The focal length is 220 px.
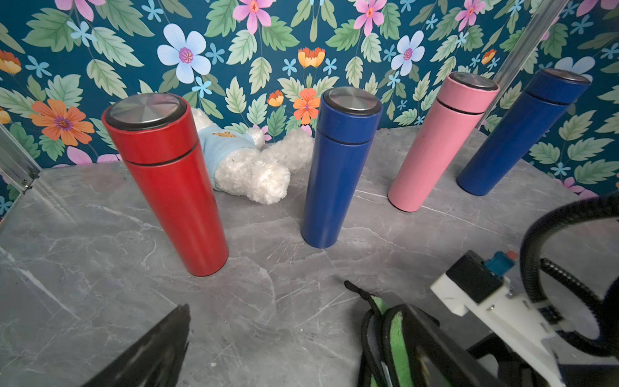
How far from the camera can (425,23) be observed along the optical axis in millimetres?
497

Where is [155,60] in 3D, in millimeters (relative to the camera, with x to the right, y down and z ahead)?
(-261, -227, 391)

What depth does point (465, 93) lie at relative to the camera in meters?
0.277

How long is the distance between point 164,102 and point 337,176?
0.182 m

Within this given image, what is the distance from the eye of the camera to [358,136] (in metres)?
0.218

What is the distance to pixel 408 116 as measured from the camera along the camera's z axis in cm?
66.6

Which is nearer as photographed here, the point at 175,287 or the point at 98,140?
the point at 175,287

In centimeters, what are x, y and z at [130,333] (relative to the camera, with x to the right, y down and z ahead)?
(-20.2, 15.7, 25.9)

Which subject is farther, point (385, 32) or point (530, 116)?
point (385, 32)

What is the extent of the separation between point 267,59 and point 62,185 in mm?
454

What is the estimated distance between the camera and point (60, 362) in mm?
237

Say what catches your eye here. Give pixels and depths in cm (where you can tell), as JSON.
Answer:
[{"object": "cloth", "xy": [398, 334]}, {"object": "red thermos", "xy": [168, 181], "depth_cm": 19.6}]

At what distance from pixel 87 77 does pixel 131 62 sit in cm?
7.7

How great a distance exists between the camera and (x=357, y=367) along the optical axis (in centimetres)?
25.5

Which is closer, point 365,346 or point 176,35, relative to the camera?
point 365,346

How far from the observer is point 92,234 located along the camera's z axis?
343 millimetres

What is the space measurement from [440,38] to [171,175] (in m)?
0.667

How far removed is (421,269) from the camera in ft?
1.138
